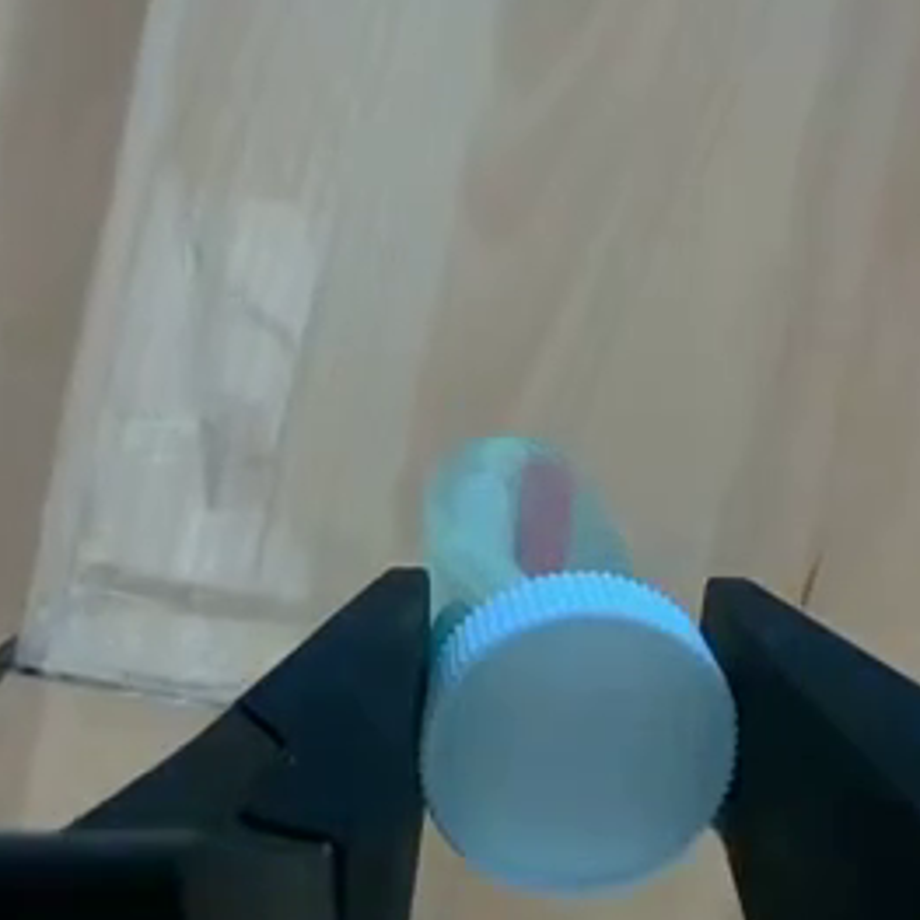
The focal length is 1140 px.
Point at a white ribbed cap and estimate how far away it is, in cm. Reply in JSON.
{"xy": [578, 743], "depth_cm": 9.3}
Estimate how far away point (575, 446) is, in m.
0.328
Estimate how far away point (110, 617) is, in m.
0.314
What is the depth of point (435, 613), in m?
0.096
